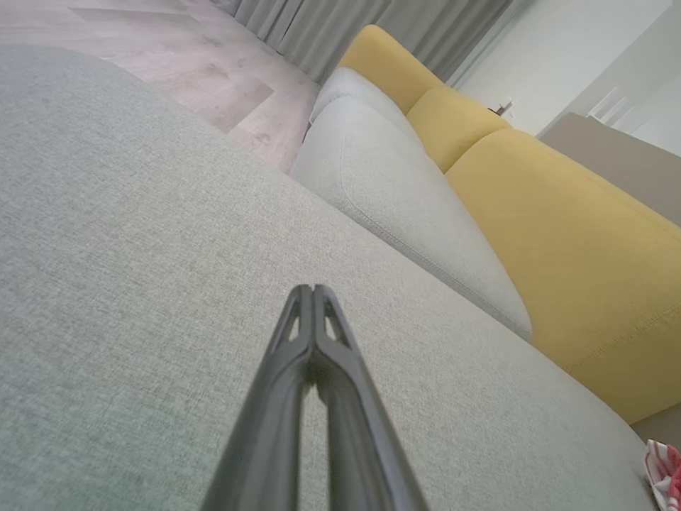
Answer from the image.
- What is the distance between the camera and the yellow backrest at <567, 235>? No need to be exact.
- 90 centimeters.
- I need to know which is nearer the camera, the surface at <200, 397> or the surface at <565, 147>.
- The surface at <200, 397>.
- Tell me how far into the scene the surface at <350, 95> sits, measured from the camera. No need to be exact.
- 153 centimeters.
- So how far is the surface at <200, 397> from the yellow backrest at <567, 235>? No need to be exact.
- 99 centimeters.
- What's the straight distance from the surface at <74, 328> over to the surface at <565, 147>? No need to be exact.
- 189 centimeters.
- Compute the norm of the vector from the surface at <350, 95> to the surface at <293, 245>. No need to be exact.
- 144 centimeters.
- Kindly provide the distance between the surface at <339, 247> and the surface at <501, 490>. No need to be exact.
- 22 centimeters.
